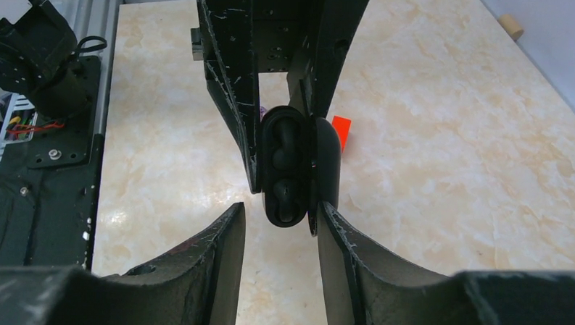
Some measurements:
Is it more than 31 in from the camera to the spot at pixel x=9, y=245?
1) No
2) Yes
1) No

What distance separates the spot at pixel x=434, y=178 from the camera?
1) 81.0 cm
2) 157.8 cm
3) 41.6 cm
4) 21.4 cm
3) 41.6 cm

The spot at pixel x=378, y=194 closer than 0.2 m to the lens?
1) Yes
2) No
2) No

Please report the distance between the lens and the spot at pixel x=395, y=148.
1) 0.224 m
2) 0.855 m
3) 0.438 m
3) 0.438 m

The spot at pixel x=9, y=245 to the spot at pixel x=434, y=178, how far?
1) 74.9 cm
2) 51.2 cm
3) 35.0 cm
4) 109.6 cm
2) 51.2 cm

